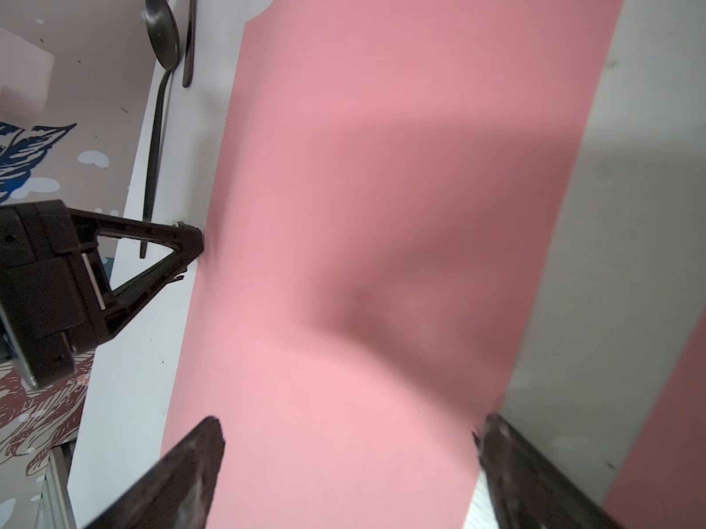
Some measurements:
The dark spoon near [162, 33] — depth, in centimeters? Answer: 24
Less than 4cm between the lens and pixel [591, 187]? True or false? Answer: false
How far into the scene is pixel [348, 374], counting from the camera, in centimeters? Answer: 13
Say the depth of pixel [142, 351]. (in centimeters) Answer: 26
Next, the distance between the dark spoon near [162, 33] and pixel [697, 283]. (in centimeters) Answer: 34
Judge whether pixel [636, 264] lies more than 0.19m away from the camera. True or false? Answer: false
